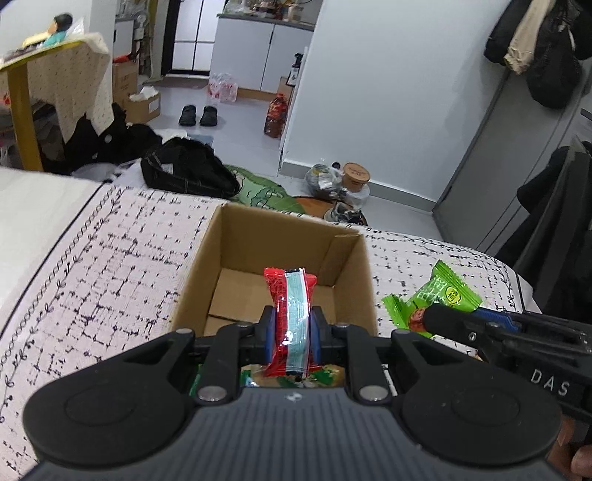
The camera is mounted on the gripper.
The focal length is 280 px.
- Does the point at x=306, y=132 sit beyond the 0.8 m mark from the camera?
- yep
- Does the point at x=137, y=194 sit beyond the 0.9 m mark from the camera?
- nope
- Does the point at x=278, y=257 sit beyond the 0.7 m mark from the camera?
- nope
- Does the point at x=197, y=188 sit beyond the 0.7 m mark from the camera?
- yep
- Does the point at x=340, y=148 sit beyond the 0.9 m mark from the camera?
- yep
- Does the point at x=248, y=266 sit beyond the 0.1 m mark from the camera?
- yep
